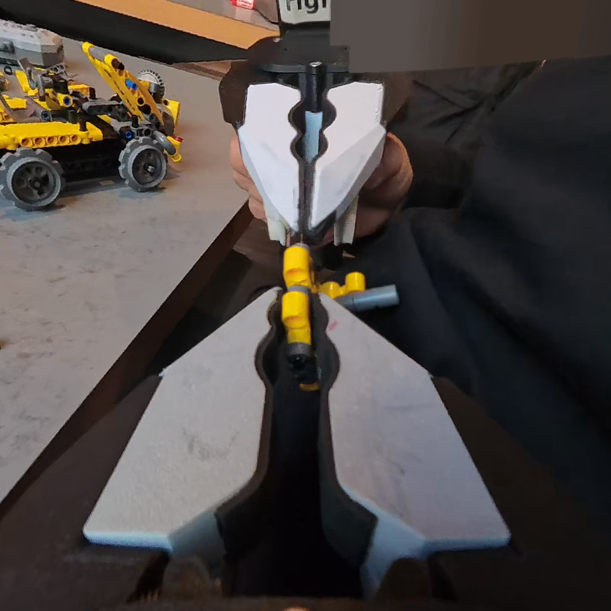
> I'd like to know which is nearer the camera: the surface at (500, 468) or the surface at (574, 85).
the surface at (500, 468)
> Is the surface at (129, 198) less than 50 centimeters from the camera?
yes
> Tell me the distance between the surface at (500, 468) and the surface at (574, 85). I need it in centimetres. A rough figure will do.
18 centimeters
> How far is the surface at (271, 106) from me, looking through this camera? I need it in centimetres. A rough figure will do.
20 centimeters
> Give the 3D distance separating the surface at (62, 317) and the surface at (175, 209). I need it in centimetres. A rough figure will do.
14 centimeters
